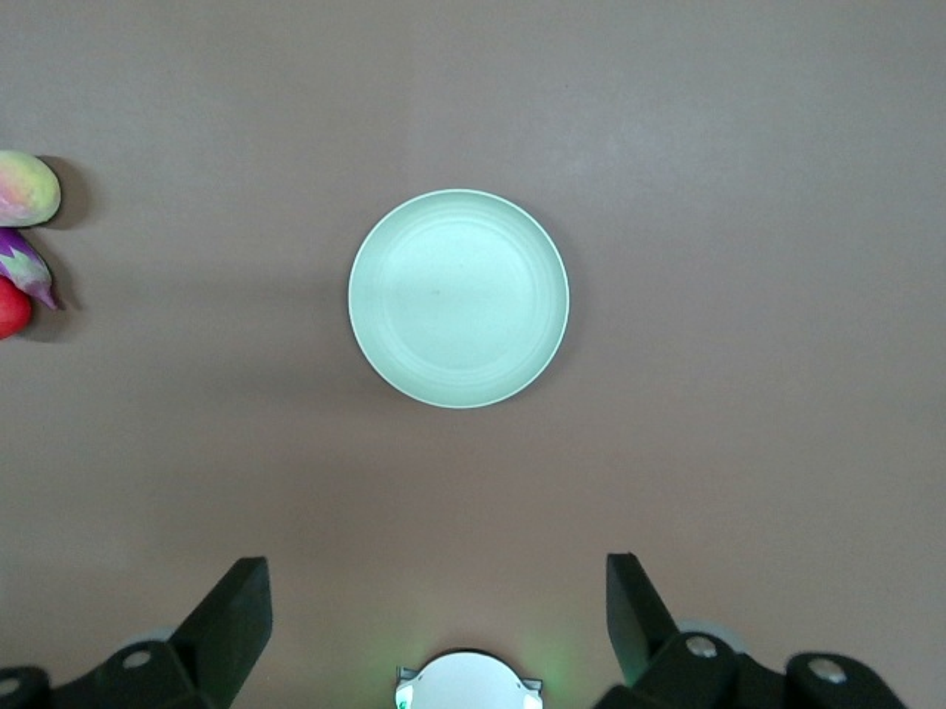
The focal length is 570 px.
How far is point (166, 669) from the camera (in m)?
0.100
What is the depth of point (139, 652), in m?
0.104
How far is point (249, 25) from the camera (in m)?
0.545
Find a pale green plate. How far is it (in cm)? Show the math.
Pixel: (458, 287)
Endpoints: (349, 298), (568, 298)
Size in pixels = 568 - 349 = 219 px
Actual size ~ 22.2 cm
Depth = focal length * actual size / size in pixels = 570 * 22.2 / 219 = 57.8 cm
